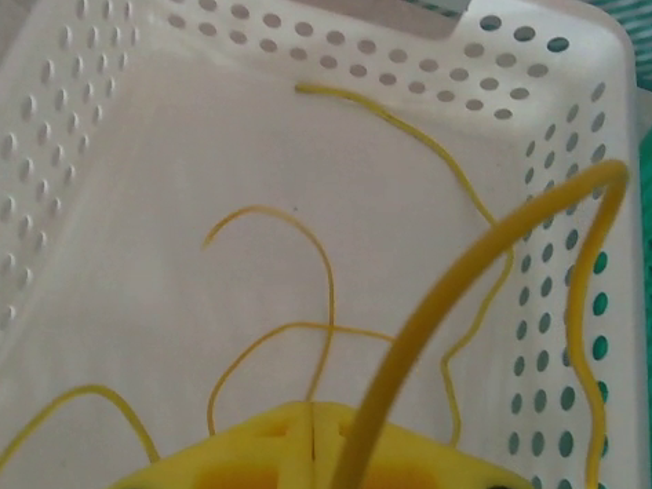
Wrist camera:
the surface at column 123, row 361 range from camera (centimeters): 21
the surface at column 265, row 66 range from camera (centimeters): 26
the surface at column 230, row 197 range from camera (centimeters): 24
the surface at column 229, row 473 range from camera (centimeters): 7
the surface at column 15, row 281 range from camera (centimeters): 19
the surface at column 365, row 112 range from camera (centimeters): 27
